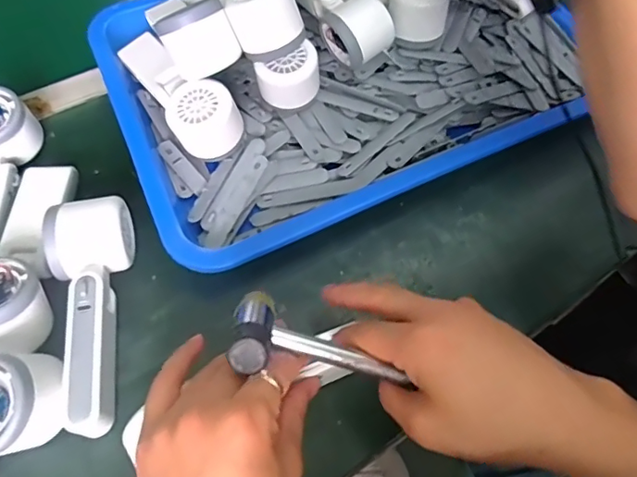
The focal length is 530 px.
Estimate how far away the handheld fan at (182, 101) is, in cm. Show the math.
Edges: (144, 33), (229, 153)
Real size ≈ 13.3 cm
Apparent size = √((229 − 144)² + (153 − 33)²) = 147 px
Distance = focal length × real size / apparent size = 530 × 13.3 / 147 = 48.0 cm
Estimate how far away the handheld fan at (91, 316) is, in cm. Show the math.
Edges: (80, 199), (107, 431)
Real size ≈ 16.5 cm
Apparent size = √((107 − 80)² + (431 − 199)²) = 234 px
Distance = focal length × real size / apparent size = 530 × 16.5 / 234 = 37.4 cm
